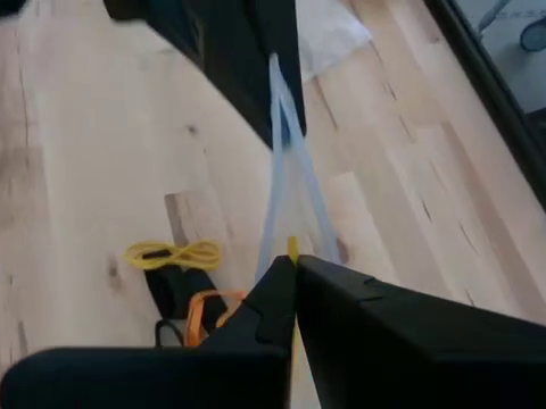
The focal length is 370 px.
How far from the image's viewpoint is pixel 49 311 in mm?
261

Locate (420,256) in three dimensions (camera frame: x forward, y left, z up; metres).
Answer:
(0.335, -0.132, -0.046)

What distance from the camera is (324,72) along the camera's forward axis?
15.43 inches

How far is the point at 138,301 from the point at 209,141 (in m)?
0.152

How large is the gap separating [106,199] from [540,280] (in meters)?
0.398

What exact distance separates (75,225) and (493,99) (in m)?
0.434

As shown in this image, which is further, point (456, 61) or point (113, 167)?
point (456, 61)

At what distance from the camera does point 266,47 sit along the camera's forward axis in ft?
0.320

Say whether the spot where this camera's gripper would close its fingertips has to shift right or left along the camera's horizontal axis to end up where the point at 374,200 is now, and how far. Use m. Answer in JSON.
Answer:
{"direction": "right", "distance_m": 0.088}

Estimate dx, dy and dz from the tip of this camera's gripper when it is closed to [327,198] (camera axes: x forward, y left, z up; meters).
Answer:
(0.229, -0.043, 0.025)

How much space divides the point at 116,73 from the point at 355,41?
0.258m

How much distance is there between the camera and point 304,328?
0.091 metres

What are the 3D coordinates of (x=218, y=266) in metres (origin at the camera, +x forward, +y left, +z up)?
(0.297, 0.044, -0.050)

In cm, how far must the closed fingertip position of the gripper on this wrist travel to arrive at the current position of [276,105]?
4.7

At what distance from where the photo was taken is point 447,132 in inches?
15.51

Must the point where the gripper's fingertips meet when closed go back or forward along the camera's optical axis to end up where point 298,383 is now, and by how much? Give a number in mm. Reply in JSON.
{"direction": "forward", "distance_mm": 168}

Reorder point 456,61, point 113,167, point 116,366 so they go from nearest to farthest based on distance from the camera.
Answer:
1. point 116,366
2. point 113,167
3. point 456,61

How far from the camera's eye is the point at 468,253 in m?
0.346

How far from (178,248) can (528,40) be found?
1.802 metres

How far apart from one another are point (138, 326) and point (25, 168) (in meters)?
0.162

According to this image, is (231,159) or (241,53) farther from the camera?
(231,159)

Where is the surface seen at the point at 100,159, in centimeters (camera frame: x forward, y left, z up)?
(31.0, 14.9, 3.9)

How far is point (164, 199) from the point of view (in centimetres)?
30.9

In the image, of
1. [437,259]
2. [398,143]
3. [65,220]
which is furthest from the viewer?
[398,143]

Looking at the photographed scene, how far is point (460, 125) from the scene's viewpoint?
401 mm

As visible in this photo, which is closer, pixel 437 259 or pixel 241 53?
pixel 241 53

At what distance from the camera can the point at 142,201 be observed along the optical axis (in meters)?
0.304
